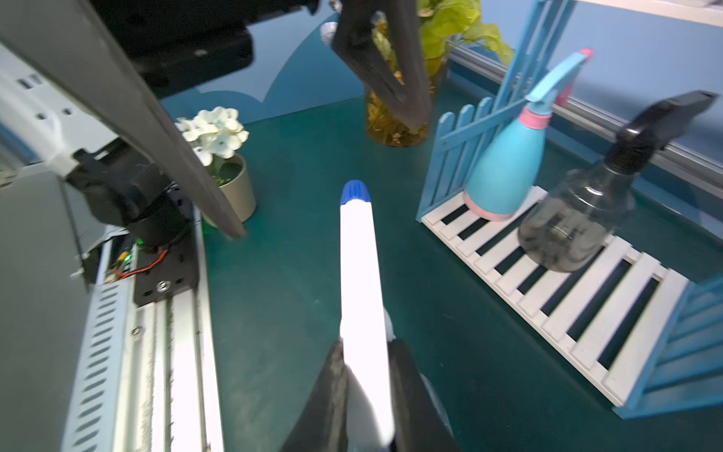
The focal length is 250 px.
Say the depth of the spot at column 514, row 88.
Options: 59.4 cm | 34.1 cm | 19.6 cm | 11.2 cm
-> 34.1 cm
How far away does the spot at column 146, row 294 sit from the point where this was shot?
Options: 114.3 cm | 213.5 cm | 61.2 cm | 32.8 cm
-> 32.8 cm
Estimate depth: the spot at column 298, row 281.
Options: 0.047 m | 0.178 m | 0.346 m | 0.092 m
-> 0.346 m
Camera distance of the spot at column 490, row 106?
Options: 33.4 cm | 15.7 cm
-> 33.4 cm
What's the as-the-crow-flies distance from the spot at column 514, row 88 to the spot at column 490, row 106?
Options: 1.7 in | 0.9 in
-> 1.7 in
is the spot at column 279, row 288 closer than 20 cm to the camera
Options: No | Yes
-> No
